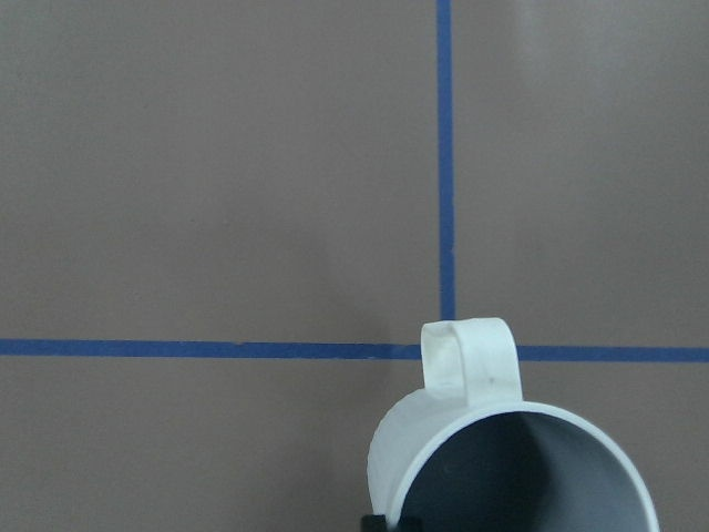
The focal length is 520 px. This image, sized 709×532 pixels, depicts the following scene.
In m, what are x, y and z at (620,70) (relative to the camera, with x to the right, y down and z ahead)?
(0.178, -0.133, 0.344)

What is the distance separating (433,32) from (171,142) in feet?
0.606

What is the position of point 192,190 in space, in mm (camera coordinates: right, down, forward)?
(-102, -49, 321)

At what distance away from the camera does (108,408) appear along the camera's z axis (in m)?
0.306

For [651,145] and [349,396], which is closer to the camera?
[349,396]

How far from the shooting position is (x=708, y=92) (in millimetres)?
345

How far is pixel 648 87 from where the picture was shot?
1.126 feet

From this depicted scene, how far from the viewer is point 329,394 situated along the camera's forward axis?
0.313 metres

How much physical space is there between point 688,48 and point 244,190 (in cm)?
31.3

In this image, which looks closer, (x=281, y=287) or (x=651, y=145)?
(x=281, y=287)

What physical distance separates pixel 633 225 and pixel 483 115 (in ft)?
0.394

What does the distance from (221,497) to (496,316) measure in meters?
0.199

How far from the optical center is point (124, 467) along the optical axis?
0.303 meters

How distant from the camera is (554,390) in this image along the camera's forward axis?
1.050 ft

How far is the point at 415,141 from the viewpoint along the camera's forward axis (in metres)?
0.332

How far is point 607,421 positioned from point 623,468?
0.143 m

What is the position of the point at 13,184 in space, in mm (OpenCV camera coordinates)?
(-210, -52, 316)

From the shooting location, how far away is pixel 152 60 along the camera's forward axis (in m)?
0.329

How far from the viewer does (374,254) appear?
32.3 cm

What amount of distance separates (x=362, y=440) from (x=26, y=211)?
24.9cm
